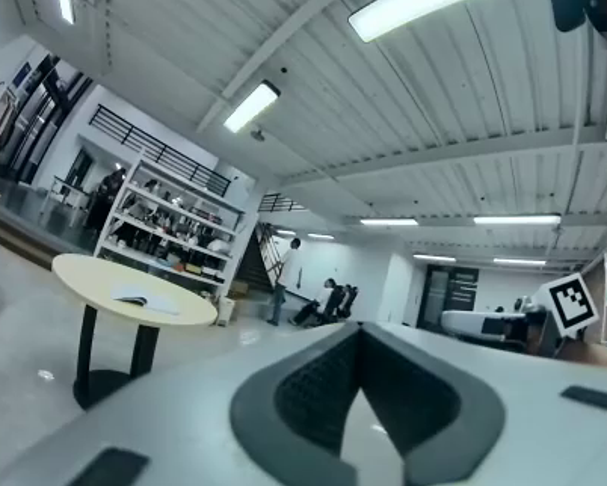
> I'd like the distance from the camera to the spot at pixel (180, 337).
approx. 2735 mm
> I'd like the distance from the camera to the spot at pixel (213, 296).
approx. 3846 mm
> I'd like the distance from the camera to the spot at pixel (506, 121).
approx. 1358 mm
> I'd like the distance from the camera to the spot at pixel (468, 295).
approx. 5224 mm
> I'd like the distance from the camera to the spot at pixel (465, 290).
approx. 5302 mm
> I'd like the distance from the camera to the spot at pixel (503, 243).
approx. 4018 mm
